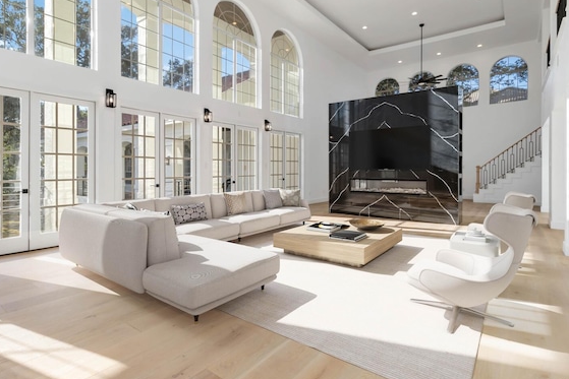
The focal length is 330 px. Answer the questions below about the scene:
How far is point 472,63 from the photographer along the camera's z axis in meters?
11.8

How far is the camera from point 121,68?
219 inches

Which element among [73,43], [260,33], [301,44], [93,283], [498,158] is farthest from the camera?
[498,158]

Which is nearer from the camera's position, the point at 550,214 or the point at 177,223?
the point at 177,223

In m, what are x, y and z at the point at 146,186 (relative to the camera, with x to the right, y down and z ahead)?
(-2.55, -0.06, 6.00)

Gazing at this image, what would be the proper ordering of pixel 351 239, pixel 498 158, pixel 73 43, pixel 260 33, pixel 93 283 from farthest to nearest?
pixel 498 158 > pixel 260 33 > pixel 73 43 > pixel 351 239 > pixel 93 283

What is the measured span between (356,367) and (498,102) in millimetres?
12242

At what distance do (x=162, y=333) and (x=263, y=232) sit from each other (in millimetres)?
3366

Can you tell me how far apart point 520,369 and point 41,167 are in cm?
571

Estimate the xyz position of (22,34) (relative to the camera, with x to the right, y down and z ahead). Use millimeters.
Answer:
(-3640, -2165, 4397)

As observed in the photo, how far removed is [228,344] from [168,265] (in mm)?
889

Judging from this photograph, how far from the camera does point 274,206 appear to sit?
253 inches

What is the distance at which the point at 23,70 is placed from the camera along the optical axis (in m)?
4.34

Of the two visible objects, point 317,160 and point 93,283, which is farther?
point 317,160

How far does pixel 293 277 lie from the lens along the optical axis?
11.9 feet

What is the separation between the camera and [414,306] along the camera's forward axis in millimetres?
2958

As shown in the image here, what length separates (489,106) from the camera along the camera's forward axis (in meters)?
11.6

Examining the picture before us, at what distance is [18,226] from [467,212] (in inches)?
368

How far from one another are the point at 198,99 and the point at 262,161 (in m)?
2.40

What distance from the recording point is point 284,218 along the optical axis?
5963mm

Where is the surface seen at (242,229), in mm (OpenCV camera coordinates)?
(-649, 607, 5106)

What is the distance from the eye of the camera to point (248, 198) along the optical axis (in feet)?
19.8
